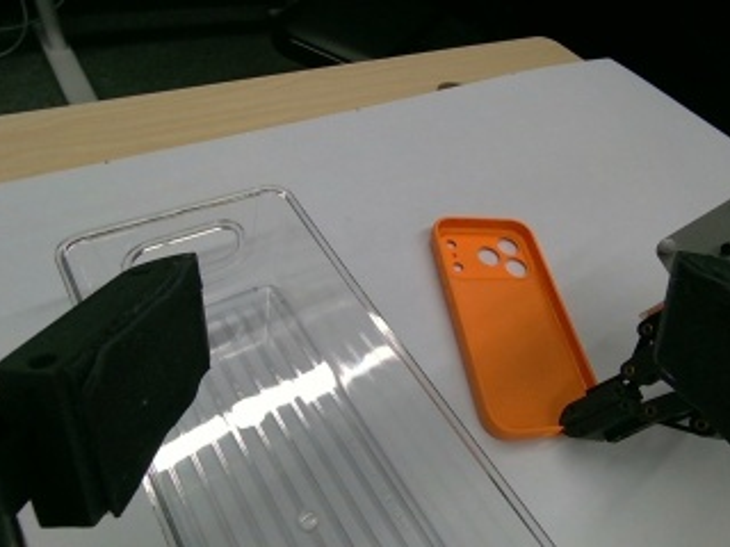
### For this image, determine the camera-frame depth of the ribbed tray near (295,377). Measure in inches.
10.2 inches.

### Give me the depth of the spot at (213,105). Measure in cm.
42.8 centimetres.

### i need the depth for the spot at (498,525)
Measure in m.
0.229 metres.

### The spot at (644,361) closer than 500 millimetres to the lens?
Yes.

